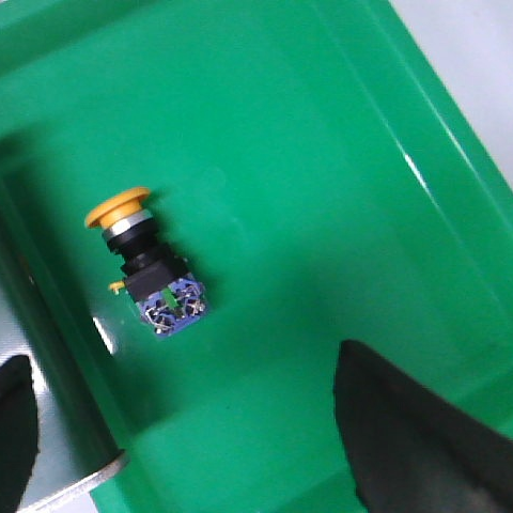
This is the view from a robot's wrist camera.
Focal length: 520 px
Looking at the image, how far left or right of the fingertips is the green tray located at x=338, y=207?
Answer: right by 0.087 m
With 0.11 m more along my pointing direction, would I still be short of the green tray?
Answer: yes
